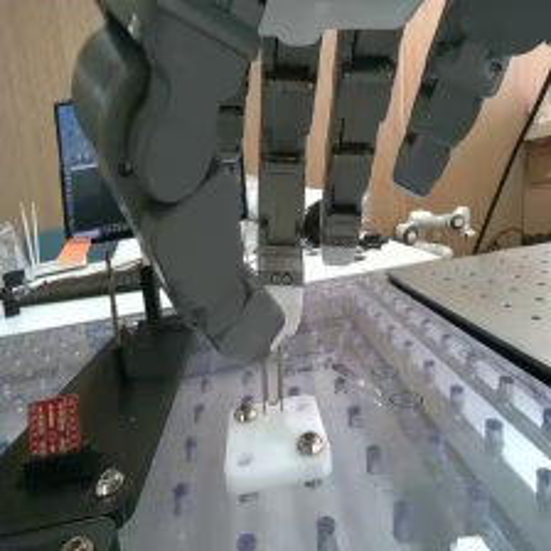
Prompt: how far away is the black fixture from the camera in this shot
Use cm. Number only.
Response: 17.8

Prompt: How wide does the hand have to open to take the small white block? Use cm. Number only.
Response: 3.8

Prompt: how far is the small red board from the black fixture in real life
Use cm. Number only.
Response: 4.7

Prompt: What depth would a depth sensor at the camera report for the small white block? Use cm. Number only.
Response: 12.3

